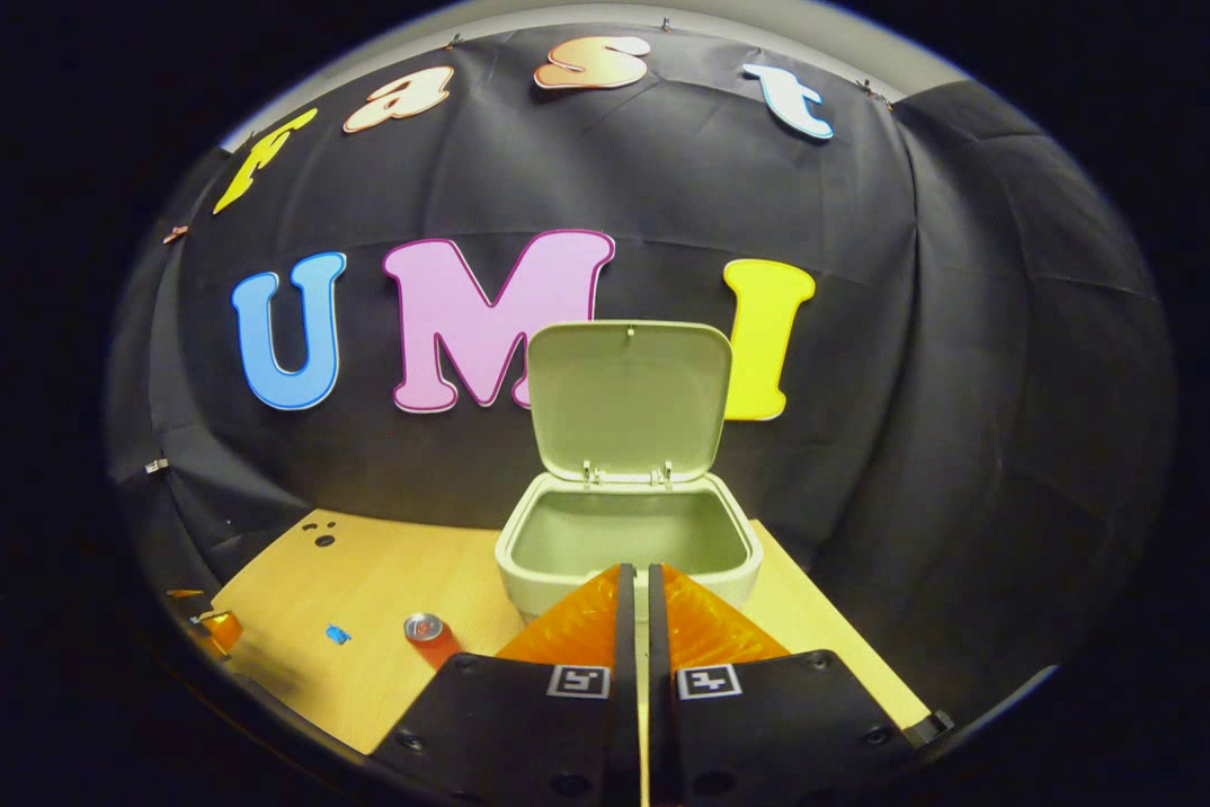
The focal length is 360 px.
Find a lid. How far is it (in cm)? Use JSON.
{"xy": [624, 377], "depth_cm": 33.3}
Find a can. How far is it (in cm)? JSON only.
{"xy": [429, 636], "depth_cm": 27.8}
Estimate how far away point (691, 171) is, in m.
0.422
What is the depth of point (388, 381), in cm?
47.9
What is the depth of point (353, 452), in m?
0.529
